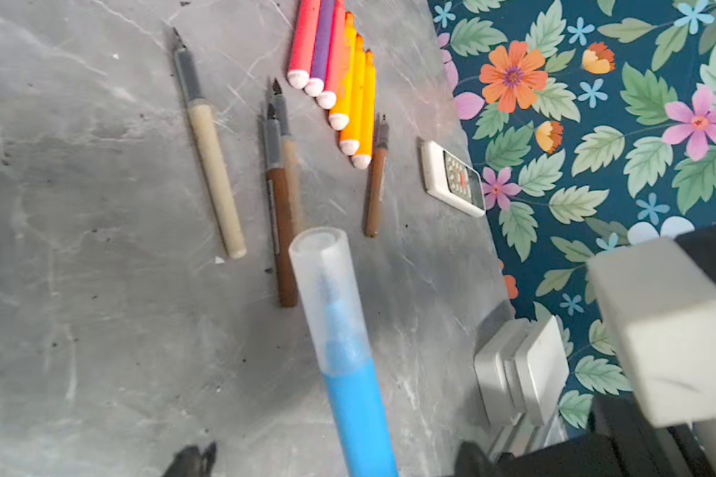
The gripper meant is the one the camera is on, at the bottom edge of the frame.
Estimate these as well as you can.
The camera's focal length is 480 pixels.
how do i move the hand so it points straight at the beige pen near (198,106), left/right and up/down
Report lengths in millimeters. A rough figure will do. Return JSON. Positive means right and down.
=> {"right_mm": -77, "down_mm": -12}
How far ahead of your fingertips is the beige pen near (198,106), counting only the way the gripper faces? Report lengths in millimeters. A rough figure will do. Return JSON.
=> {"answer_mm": 191}
